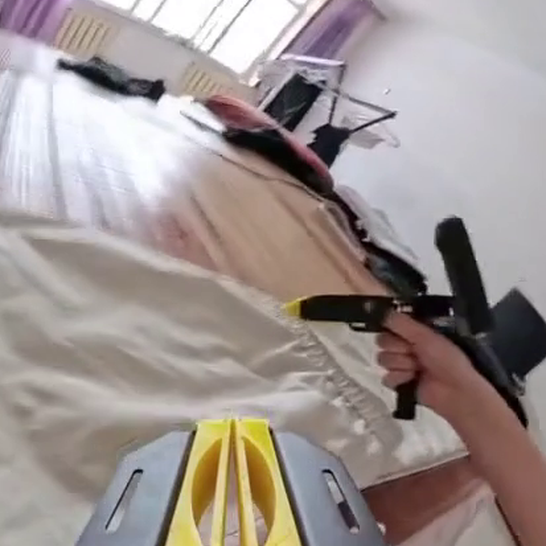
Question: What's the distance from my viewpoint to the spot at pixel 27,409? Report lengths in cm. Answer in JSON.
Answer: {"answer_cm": 25.2}

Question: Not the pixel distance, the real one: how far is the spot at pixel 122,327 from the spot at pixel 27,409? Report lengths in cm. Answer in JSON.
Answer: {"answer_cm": 15.1}

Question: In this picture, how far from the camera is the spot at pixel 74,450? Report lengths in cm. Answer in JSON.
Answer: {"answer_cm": 24.8}

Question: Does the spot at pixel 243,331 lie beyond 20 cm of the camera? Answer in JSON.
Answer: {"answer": true}

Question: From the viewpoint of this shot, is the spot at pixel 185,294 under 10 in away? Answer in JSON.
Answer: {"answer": false}

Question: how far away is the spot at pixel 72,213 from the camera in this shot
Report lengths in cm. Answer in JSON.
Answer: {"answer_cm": 59.0}

